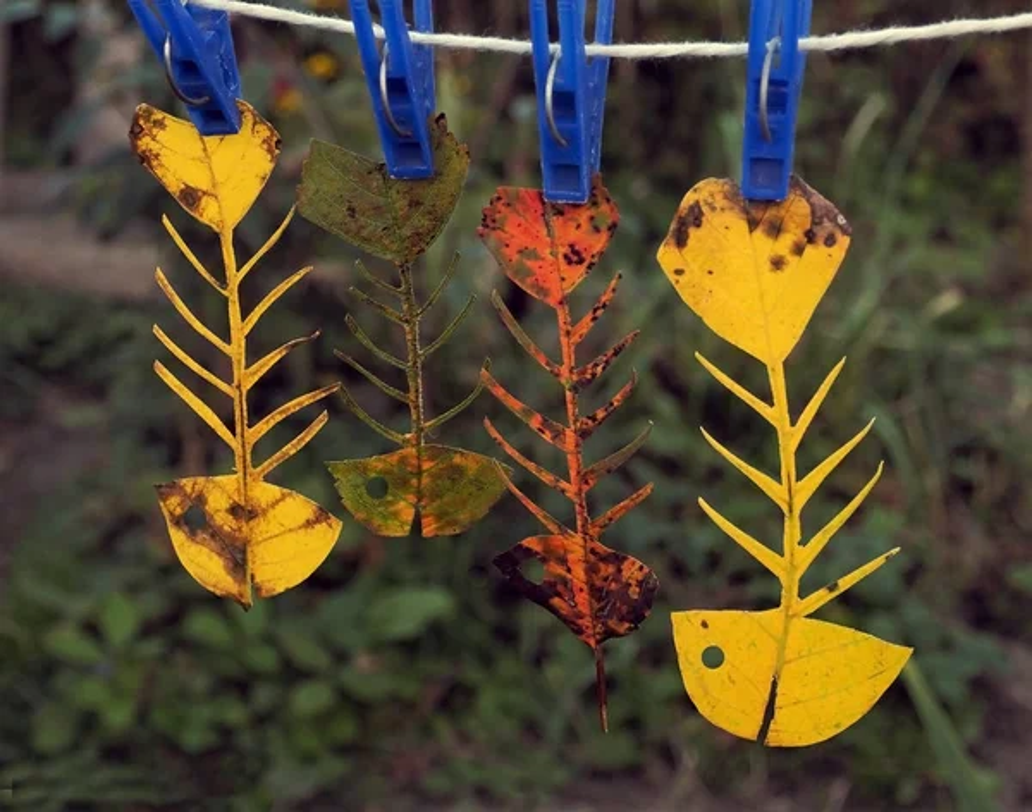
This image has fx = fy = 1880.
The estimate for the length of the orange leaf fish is 113 mm.
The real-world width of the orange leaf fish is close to 32 mm.
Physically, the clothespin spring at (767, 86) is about 19 mm in length.
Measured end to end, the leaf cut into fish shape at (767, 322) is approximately 115 mm.
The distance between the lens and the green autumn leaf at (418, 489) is 404 mm.
